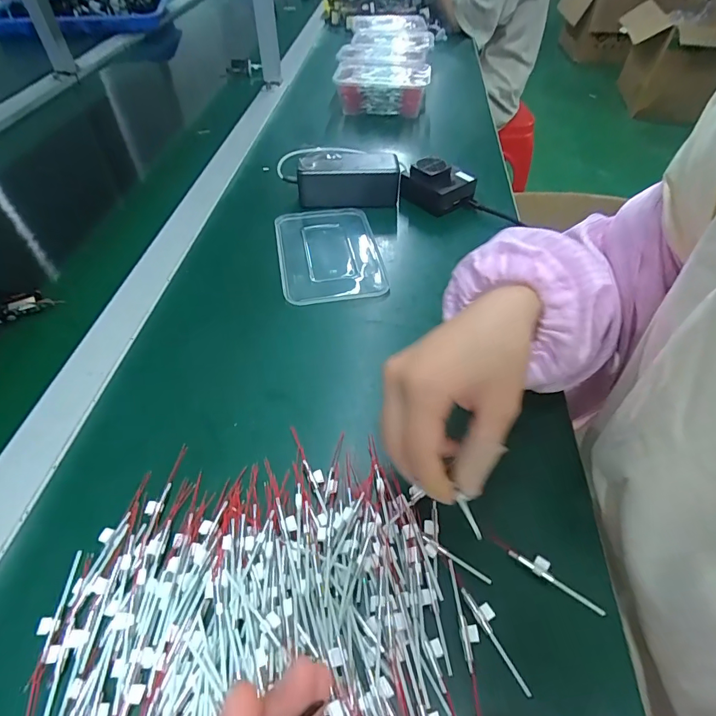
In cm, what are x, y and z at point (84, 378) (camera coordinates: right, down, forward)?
(-24.2, 1.8, 37.5)

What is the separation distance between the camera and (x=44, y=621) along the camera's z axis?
0.254 metres

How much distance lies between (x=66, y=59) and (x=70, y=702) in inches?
43.29

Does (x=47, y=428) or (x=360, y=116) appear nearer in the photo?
(x=47, y=428)

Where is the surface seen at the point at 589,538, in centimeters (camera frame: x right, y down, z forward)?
(16.9, 13.2, 31.4)

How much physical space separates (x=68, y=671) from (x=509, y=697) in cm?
24.7

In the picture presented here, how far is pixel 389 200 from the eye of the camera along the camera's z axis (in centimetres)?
56.1

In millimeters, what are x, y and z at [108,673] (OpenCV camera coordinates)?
(-140, 177, 239)

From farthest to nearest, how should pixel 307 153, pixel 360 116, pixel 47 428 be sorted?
pixel 360 116, pixel 307 153, pixel 47 428

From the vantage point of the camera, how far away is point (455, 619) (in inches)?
10.20

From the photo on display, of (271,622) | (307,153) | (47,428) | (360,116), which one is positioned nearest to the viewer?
(271,622)

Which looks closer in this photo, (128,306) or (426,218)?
(128,306)

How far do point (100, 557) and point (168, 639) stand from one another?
0.242 ft

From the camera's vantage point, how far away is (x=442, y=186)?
0.542m

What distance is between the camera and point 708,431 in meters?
0.217

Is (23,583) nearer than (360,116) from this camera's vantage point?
Yes

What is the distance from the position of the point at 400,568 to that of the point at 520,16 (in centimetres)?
138.7

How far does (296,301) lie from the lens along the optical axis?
445mm

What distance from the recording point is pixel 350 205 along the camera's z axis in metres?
0.565

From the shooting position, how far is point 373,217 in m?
0.558

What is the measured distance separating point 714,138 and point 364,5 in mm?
1251

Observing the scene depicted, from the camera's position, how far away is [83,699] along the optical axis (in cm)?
23.1

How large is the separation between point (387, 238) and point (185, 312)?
0.254 m
